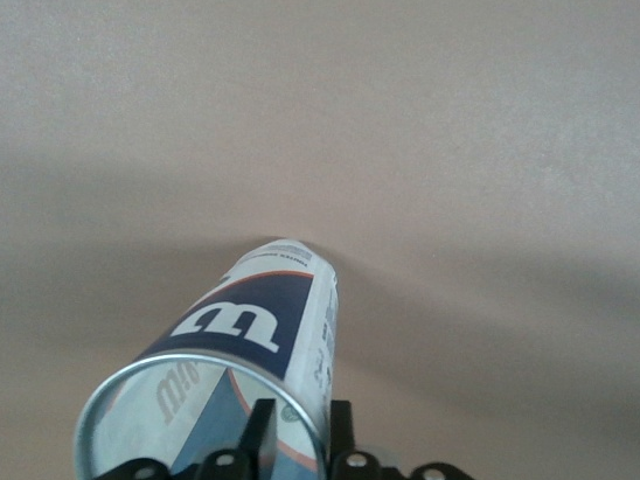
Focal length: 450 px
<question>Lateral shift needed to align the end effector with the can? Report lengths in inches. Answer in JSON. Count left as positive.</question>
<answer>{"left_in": 0.6}</answer>
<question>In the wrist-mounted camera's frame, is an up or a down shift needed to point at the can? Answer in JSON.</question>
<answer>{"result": "up"}</answer>
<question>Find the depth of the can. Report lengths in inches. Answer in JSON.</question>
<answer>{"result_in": 5.9}</answer>
